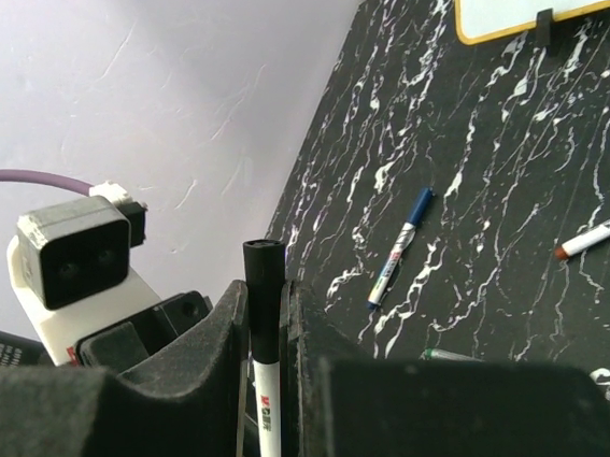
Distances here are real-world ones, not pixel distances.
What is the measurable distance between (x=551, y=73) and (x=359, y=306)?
0.30m

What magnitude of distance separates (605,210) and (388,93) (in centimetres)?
37.0

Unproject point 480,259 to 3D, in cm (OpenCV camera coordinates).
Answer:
(15.5, 2.8, 41.4)

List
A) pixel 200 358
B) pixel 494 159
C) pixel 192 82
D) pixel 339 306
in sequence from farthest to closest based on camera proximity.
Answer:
1. pixel 192 82
2. pixel 339 306
3. pixel 494 159
4. pixel 200 358

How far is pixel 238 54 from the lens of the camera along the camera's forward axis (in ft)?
2.57

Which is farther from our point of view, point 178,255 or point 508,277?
point 178,255

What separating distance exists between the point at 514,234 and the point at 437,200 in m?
0.11

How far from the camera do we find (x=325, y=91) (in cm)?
82.3

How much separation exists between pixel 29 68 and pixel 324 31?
488 millimetres

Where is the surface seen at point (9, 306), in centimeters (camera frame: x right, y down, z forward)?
(-42.8, 11.4, 65.8)

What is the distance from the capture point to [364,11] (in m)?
0.82

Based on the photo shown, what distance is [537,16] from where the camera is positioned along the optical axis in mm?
414

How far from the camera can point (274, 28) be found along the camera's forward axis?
0.81m

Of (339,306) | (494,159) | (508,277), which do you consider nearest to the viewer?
(508,277)

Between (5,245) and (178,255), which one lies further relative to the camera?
(178,255)

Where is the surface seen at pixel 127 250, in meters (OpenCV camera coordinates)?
(-0.085, 0.010, 0.222)

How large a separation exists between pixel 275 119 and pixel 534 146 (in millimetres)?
497

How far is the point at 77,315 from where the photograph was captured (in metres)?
0.21

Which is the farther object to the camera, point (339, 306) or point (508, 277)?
point (339, 306)

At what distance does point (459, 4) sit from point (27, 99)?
0.58 meters

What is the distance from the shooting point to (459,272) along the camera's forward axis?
1.398 ft

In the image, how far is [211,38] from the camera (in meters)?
0.76

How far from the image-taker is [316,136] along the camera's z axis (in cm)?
78.1
